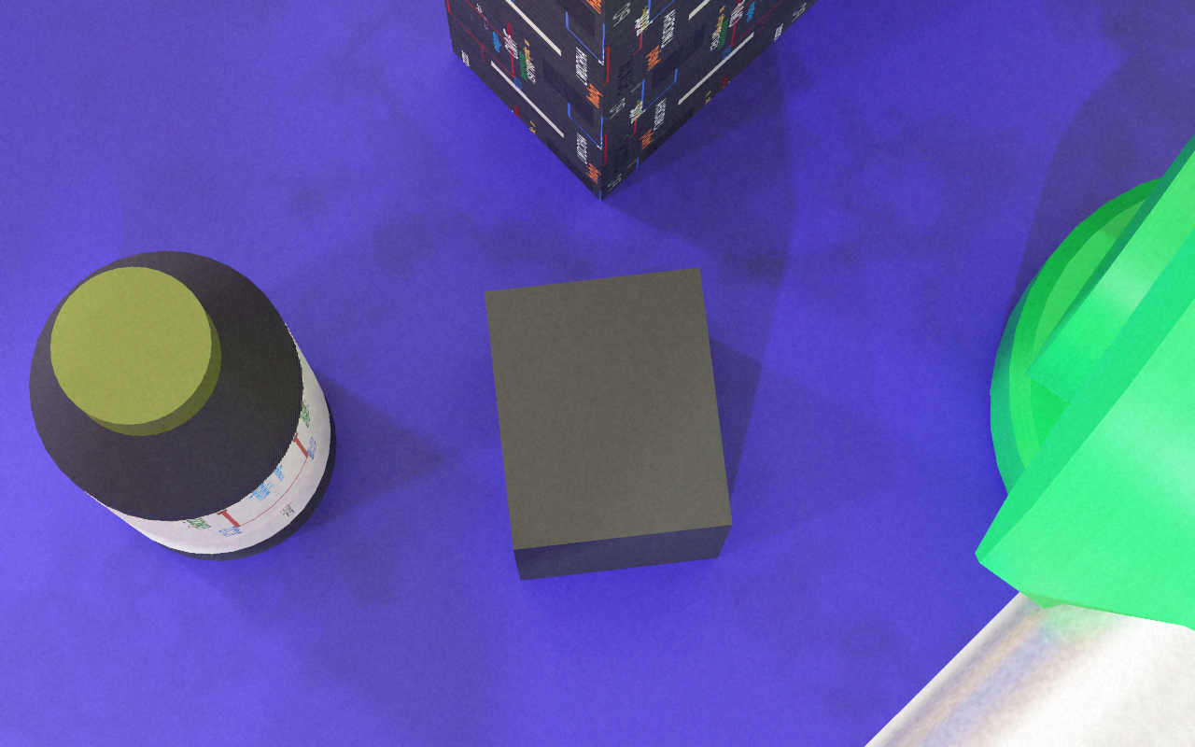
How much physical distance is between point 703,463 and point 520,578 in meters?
0.070

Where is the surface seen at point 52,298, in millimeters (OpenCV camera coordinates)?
(-128, -18, 597)

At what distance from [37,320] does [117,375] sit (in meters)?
0.131

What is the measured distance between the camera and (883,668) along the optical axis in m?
0.581

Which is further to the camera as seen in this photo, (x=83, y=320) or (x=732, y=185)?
(x=732, y=185)

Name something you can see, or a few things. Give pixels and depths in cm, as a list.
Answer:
- bottle (183, 405): 47.2 cm

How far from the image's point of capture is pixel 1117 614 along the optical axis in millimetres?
249

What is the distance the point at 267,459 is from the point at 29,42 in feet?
0.516

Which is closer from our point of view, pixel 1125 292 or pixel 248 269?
pixel 1125 292

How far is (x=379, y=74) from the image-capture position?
607 millimetres

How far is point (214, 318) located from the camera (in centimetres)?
49.2

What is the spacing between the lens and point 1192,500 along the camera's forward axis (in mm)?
234

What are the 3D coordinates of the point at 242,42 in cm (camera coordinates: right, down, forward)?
(-8.5, -7.9, 60.9)

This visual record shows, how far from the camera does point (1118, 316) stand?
476mm

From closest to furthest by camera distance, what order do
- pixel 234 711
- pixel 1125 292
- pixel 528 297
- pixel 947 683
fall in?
pixel 947 683 < pixel 1125 292 < pixel 528 297 < pixel 234 711

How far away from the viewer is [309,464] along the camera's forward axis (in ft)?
1.807

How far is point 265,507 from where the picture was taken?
1.768ft

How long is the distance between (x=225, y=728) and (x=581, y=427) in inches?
4.61
